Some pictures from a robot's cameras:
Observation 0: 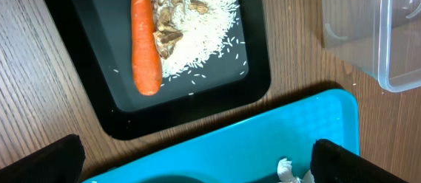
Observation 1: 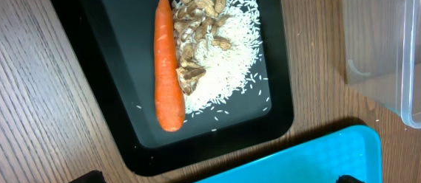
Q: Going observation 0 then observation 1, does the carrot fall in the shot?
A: yes
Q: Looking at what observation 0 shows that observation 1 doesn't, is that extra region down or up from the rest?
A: down
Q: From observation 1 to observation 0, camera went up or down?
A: down
